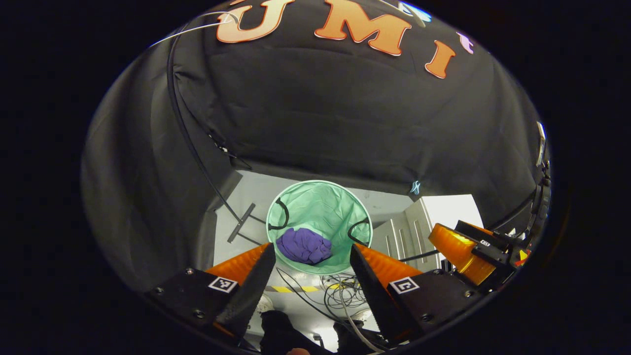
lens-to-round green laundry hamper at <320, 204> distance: 73.0 centimeters
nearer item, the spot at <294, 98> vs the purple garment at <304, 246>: the spot at <294, 98>
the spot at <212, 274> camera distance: 7.6 centimeters
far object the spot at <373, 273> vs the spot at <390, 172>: the spot at <390, 172>
